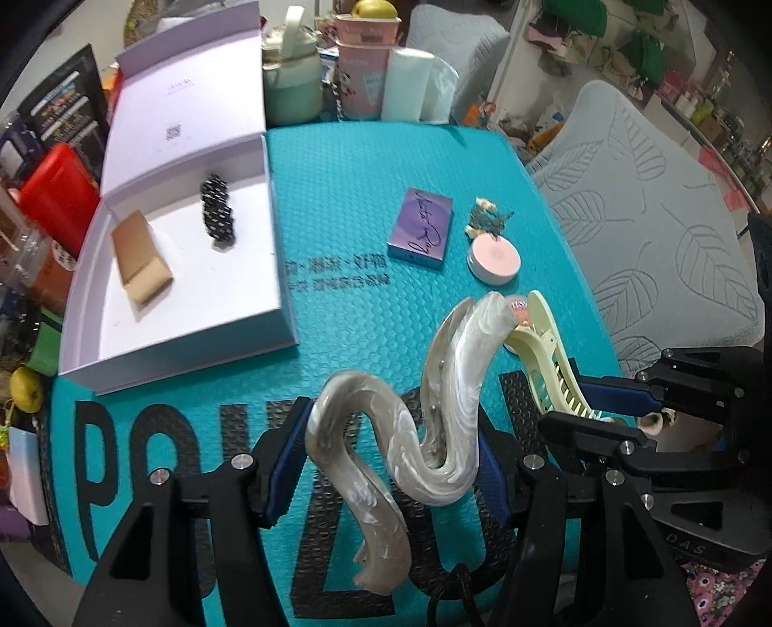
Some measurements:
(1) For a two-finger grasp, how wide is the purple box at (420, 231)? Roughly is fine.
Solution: 5 centimetres
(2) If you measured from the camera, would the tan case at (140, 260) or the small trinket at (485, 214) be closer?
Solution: The tan case
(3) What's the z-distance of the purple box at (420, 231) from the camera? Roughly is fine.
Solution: 26 centimetres
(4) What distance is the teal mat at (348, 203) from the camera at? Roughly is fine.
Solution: 29 centimetres
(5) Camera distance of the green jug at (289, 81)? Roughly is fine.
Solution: 28 centimetres
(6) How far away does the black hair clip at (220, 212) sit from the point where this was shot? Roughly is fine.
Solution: 24 centimetres
